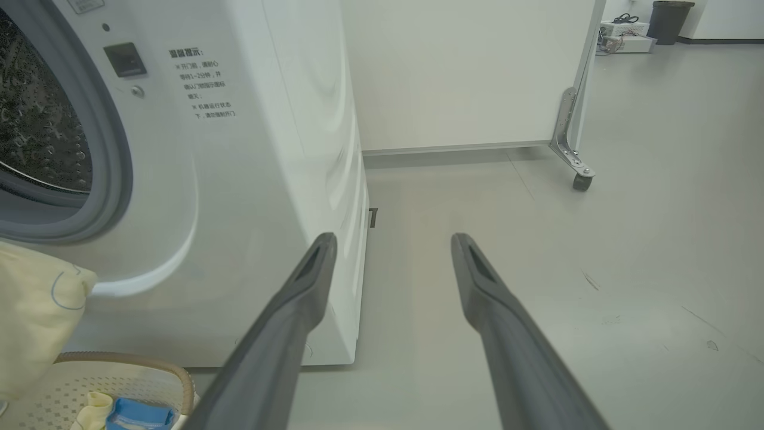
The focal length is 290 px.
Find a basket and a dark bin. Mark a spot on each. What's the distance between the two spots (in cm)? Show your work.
Basket: pixel (139, 378), depth ≈ 40.6 cm
Dark bin: pixel (669, 22), depth ≈ 207.0 cm
Difference across the image ≈ 312.2 cm
Depth difference = 207.0 - 40.6 = 166.4 cm
Distance = √(difference across the image² + depth difference²) = √(312.2² + 166.4²) = 353.8 cm
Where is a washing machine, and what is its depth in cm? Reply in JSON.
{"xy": [181, 162], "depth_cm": 25.6}
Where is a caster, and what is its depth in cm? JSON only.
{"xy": [582, 181], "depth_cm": 81.1}
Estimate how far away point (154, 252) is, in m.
0.329
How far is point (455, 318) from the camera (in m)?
0.561
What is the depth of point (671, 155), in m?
0.941
